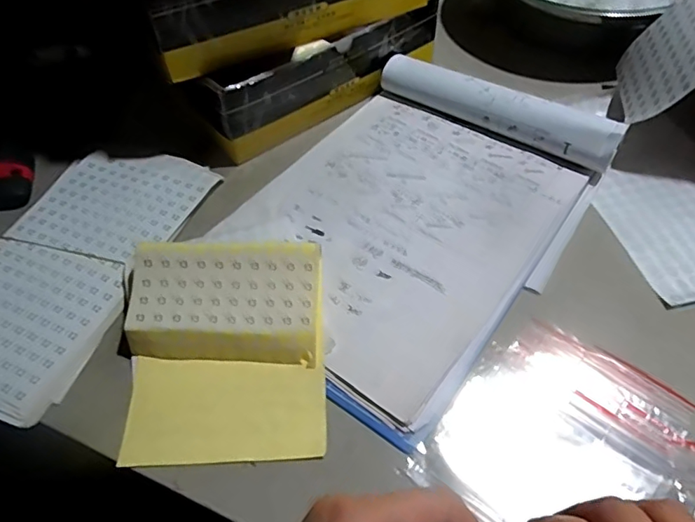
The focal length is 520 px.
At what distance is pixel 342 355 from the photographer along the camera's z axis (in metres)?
0.339

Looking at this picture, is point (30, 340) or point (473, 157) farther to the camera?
point (473, 157)

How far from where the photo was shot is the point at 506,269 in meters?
0.378

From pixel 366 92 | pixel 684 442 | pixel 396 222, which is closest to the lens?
pixel 684 442

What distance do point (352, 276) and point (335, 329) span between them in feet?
0.156

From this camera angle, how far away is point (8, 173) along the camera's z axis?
1.404ft

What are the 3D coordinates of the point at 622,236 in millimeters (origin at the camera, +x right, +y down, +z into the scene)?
(214, -19, 404)

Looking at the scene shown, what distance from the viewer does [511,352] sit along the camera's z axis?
1.123ft

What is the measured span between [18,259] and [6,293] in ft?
0.096

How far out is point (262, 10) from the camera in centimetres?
40.0

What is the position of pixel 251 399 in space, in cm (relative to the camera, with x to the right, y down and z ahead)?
(-6.1, 8.7, 32.7)

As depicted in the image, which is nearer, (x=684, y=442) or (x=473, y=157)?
(x=684, y=442)

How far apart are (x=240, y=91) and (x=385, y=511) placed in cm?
32.3

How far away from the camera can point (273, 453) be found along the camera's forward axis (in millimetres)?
307

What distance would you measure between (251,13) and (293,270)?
20.6 cm

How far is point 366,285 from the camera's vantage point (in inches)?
14.78

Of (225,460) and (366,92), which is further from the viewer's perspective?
(366,92)

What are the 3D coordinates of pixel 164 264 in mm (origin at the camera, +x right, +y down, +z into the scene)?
(-122, 2, 346)

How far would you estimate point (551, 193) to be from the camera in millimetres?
416

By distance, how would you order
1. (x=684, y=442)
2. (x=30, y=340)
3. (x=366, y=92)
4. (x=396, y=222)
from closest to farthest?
1. (x=684, y=442)
2. (x=30, y=340)
3. (x=396, y=222)
4. (x=366, y=92)

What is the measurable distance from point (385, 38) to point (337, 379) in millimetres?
318

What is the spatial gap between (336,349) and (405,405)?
0.057 m

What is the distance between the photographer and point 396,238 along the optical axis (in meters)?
0.399
